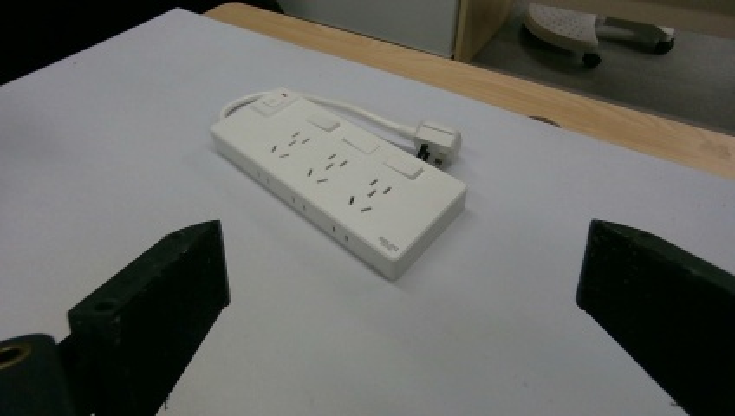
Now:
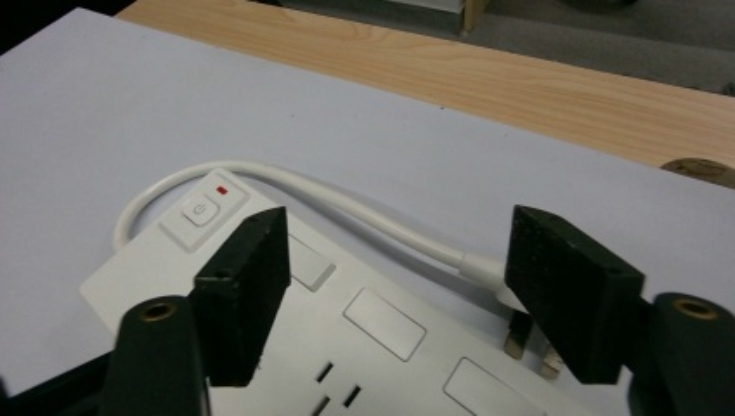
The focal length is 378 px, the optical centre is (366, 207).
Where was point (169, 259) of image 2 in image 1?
[256, 119]
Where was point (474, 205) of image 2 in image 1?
[414, 120]
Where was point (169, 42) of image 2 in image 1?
[241, 32]
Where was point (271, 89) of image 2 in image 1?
[307, 62]
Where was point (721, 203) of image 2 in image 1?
[535, 127]
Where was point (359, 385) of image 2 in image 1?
[347, 160]
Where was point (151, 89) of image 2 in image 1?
[231, 56]
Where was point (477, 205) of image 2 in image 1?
[415, 120]
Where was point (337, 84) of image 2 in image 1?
[347, 63]
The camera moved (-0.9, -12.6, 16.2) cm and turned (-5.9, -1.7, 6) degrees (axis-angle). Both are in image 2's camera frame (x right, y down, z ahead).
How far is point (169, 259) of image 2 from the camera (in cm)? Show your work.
Match in image 1: (256, 119)
Lens distortion: small
Corrected for the turn = (256, 119) rotated by (5.9, 1.7, -6) degrees = (254, 90)
Shift in y = 90 - 259 = -169 px
Pixels from centre = 90 - 207 = -117 px
Depth = (focal length * move down - pixels from centre * move ahead) / shift = (378 * (-12.6) - (-117) * 16.2) / (-169) = (-4762.8 - (-1895.4)) / (-169) = -2867.4 / (-169) = 17.0 cm
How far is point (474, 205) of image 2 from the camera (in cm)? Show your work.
Match in image 1: (414, 120)
Lens distortion: small
Corrected for the turn = (414, 120) rotated by (5.9, 1.7, -6) degrees = (415, 72)
Shift in y = 72 - 205 = -133 px
Pixels from centre = 72 - 207 = -135 px
Depth = (focal length * move down - pixels from centre * move ahead) / shift = (378 * (-12.6) - (-135) * 16.2) / (-133) = (-4762.8 - (-2187)) / (-133) = -2575.8 / (-133) = 19.4 cm
